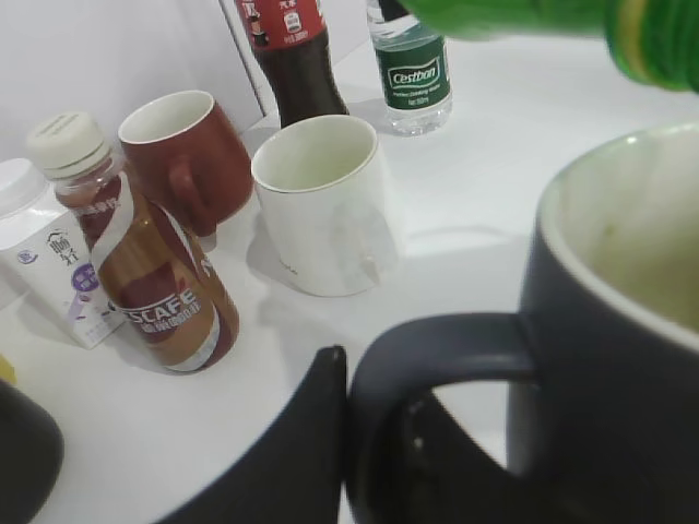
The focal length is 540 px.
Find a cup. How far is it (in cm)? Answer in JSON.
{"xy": [186, 152], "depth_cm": 40.6}
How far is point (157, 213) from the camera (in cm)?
28.3
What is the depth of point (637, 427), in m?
0.071
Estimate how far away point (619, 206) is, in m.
0.111
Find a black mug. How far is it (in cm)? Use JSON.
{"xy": [595, 355], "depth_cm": 7.3}
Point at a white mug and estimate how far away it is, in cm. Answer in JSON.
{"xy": [331, 210], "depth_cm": 30.5}
